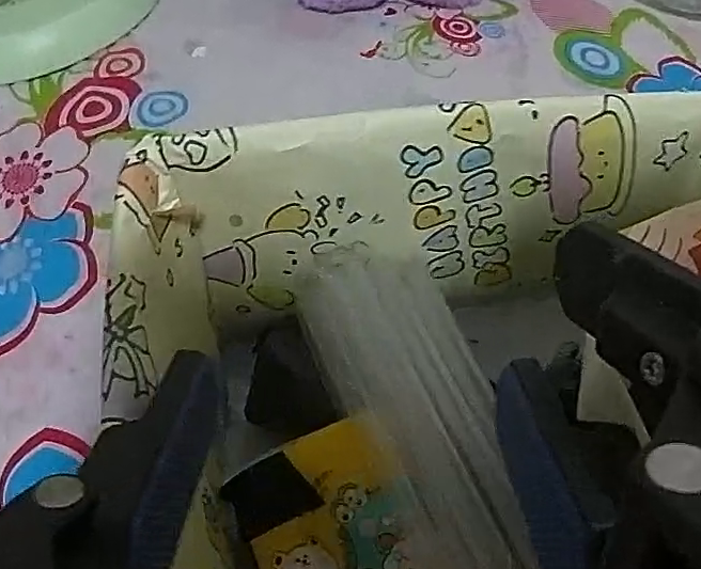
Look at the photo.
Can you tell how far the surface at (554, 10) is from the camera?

37.6 cm.

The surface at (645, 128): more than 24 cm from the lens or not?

No.

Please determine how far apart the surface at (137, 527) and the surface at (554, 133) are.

15.0 cm.

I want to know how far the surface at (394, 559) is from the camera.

14.6 cm.

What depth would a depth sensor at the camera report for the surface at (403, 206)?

18.1 cm.

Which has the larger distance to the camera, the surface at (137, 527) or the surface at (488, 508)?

The surface at (488, 508).

